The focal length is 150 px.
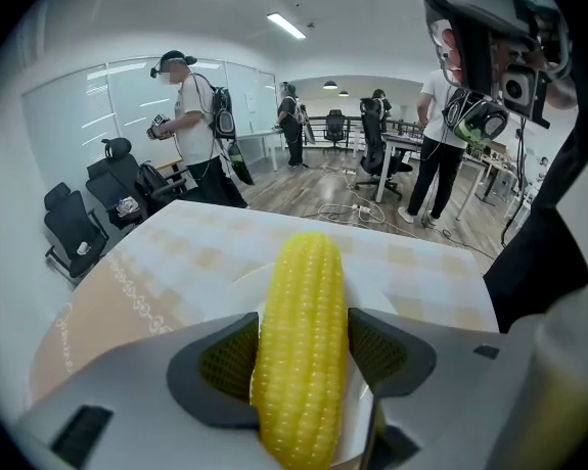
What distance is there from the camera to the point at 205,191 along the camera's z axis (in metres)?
1.093

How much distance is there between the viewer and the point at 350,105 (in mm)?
4001

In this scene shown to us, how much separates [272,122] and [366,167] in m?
3.489

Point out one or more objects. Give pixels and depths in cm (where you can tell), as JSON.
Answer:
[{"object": "plate", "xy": [239, 282], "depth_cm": 13.8}, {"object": "corn cob", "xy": [301, 337]}]

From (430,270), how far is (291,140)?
118.68 inches

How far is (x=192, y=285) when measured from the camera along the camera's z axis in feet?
0.500

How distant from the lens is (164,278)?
0.161 m

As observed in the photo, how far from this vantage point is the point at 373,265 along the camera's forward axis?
15.1 centimetres

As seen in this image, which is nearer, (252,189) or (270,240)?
(270,240)

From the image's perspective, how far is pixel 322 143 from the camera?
4.244 metres

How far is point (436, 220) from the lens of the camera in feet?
4.351

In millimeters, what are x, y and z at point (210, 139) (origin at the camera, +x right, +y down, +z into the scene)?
(-590, -671, 919)

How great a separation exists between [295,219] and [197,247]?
5.76 inches

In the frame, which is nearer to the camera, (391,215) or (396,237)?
(396,237)

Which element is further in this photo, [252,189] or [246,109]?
[246,109]

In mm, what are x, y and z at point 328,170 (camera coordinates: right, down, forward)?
(644, -1223, 2741)

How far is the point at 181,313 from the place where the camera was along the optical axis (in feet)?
0.416

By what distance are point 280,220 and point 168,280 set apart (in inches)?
6.80
